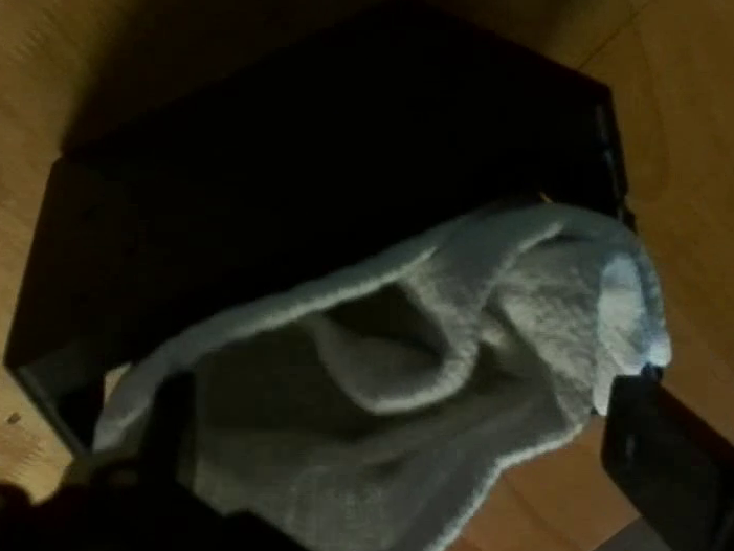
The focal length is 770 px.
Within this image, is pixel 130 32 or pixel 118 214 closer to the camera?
pixel 118 214

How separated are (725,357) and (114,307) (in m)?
0.32

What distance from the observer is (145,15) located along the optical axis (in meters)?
0.25

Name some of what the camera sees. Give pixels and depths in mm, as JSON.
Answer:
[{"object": "cloth", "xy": [339, 458], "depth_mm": 166}]

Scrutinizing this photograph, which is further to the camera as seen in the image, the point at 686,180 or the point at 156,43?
the point at 686,180

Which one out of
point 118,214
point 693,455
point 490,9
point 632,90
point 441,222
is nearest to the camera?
point 693,455

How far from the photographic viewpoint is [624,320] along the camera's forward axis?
165mm

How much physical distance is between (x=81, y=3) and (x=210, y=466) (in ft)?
0.54

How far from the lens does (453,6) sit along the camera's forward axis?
27.8 centimetres

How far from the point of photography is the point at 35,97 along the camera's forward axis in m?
0.25

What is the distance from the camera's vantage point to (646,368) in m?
0.17

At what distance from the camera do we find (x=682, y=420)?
0.14 m

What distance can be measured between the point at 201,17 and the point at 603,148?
0.480ft

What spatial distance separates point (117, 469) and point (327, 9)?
19.8cm

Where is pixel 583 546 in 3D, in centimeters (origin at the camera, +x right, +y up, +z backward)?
(11.6, -14.7, -43.4)

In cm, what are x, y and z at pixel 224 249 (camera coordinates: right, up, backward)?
(-3.2, 0.6, -17.0)

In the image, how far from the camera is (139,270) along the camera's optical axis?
173mm

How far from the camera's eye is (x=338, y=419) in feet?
0.56
